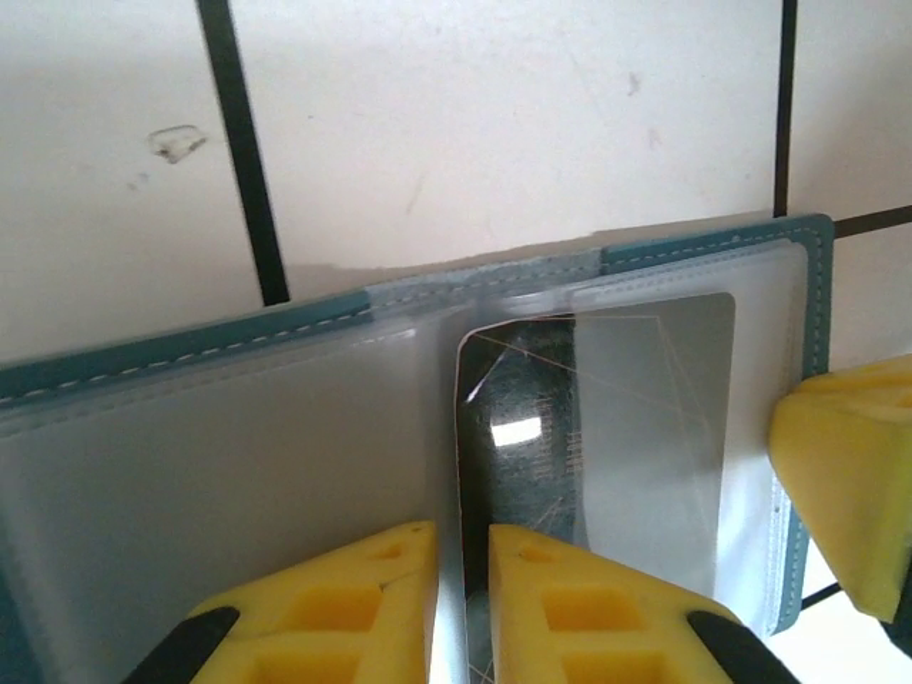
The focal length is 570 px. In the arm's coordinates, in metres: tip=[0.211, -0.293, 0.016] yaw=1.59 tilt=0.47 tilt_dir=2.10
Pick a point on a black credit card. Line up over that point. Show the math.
Black credit card: pixel (572, 429)
Spot straight below the gripper: (449, 534)
Offset right in the picture ≈ 0.024 m
Offset up in the picture ≈ 0.016 m
Picture right, in the arm's axes = (cos(yaw), sin(yaw)) = (cos(1.59), sin(1.59)) = (-0.019, 1.000)
Picture up, in the arm's axes = (-sin(yaw), cos(yaw)) = (-1.000, -0.019)
Move = offset right × picture right + offset up × picture up = 0.024 × (-0.019, 1.000) + 0.016 × (-1.000, -0.019) = (-0.016, 0.024) m
New position = tip + move = (0.211, -0.293) + (-0.016, 0.024) = (0.195, -0.269) m
Distance to move = √((-0.016)² + 0.024²) = 0.029 m
Already lined up (within 0.02 m)? 0.029 ≥ 0.02, so no
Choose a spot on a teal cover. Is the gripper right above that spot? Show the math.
Teal cover: pixel (714, 245)
Spot straight below the gripper: (449, 534)
Offset right in the picture ≈ 0.055 m
Offset up in the picture ≈ 0.048 m
Picture right, in the arm's axes = (cos(yaw), sin(yaw)) = (cos(1.59), sin(1.59)) = (-0.019, 1.000)
Picture up, in the arm's axes = (-sin(yaw), cos(yaw)) = (-1.000, -0.019)
Move = offset right × picture right + offset up × picture up = 0.055 × (-0.019, 1.000) + 0.048 × (-1.000, -0.019) = (-0.049, 0.054) m
New position = tip + move = (0.211, -0.293) + (-0.049, 0.054) = (0.162, -0.239) m
Distance to move = √((-0.049)² + 0.054²) = 0.073 m
Lined up (within 0.02 m)? 0.073 ≥ 0.02, so no
